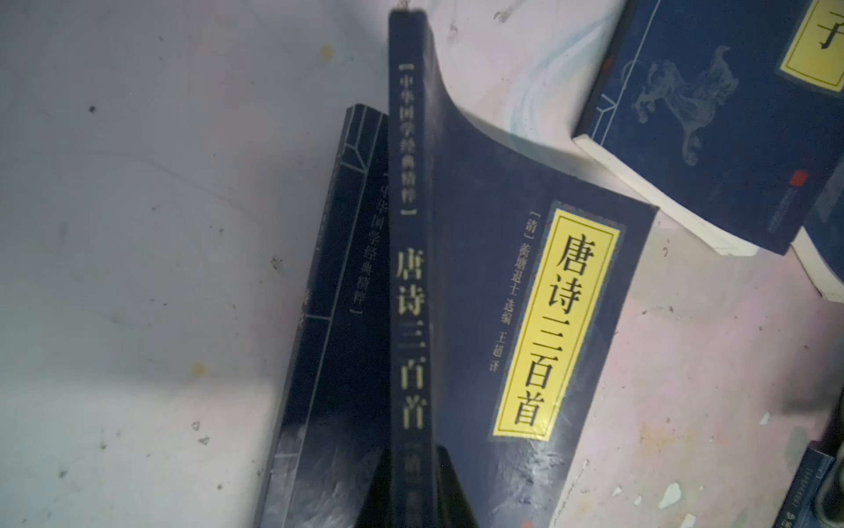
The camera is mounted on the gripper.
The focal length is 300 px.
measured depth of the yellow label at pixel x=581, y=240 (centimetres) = 11.4
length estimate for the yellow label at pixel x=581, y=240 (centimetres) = 8.5
